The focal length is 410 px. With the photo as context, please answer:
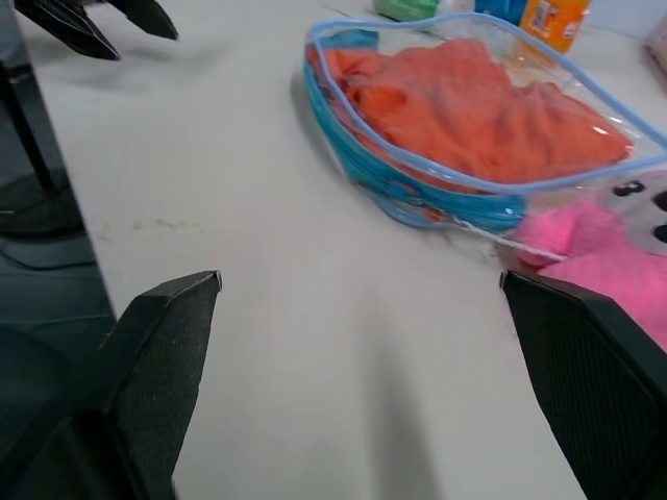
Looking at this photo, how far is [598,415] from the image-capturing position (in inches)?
2.60

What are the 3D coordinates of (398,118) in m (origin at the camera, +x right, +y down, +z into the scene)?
(0.045, -0.085, 0.267)

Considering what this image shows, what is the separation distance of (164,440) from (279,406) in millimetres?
83

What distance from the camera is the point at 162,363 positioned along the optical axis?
0.224 ft

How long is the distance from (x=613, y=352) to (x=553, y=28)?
513 millimetres

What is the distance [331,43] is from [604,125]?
0.208 m

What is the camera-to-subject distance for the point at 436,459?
13.6 cm

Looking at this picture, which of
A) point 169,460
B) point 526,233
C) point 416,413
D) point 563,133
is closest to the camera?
point 169,460

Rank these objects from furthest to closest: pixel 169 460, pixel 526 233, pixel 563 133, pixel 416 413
pixel 563 133, pixel 526 233, pixel 416 413, pixel 169 460

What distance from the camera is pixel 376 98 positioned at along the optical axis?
27.6 cm

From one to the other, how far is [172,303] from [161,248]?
141 mm

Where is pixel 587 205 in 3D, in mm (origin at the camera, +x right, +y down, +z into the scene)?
(126, -21, 200)

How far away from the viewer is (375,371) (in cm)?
16.0

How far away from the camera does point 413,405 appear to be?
15.0 cm

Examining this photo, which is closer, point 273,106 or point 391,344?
point 391,344

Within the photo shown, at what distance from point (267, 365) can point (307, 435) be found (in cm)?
3.1

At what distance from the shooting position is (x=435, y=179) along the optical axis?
225 mm

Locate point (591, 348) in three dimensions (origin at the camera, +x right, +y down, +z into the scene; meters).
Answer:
(0.044, 0.017, 0.068)

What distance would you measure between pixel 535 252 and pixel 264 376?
0.141 m

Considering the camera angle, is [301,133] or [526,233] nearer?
[526,233]

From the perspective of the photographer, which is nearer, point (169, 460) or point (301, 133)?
point (169, 460)

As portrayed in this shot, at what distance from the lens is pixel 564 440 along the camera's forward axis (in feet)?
0.245

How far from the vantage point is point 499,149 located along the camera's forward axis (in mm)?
258
